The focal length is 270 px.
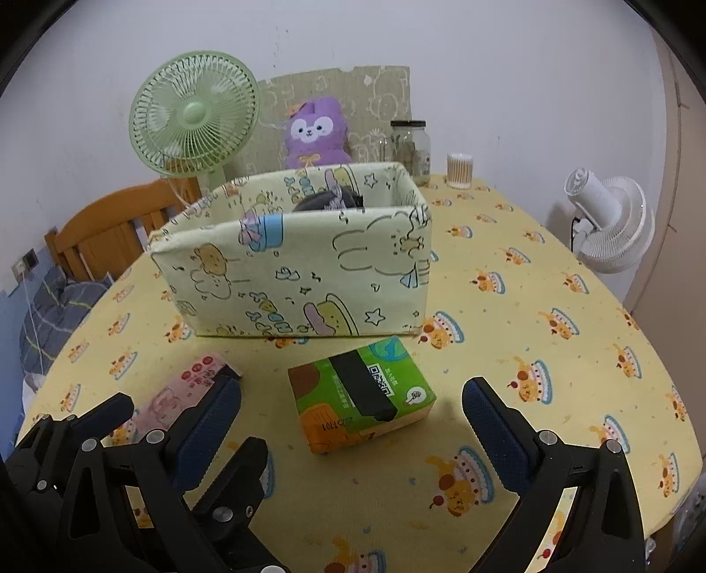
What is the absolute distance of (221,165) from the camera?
37.4 cm

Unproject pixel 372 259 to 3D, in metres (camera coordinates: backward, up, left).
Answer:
(-0.156, 0.025, -0.013)

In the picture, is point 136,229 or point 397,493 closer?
point 397,493

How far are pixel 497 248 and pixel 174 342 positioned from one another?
36.7cm

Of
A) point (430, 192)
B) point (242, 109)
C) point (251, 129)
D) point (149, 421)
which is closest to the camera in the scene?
point (149, 421)

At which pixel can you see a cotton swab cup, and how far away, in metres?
[459,170], 0.478 metres

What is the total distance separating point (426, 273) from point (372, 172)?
5.97 inches

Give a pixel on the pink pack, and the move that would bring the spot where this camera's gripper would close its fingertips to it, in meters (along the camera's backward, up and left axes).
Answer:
[185, 388], offset (-0.031, -0.025, 0.118)

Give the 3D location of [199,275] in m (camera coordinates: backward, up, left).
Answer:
(-0.165, 0.018, 0.104)

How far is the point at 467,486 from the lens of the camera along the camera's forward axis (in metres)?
0.109

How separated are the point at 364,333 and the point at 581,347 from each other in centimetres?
18.5

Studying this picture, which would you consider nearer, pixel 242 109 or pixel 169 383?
pixel 169 383

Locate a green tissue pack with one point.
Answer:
(360, 392)

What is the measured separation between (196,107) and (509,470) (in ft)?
1.561

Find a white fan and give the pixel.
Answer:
(611, 225)

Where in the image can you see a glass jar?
(413,148)

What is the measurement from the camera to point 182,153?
309 mm

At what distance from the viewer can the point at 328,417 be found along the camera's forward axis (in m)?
0.126

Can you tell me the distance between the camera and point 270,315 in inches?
7.37

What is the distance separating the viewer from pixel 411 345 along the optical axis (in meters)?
0.192

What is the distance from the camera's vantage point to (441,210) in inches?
15.51

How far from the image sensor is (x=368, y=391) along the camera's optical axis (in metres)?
0.140
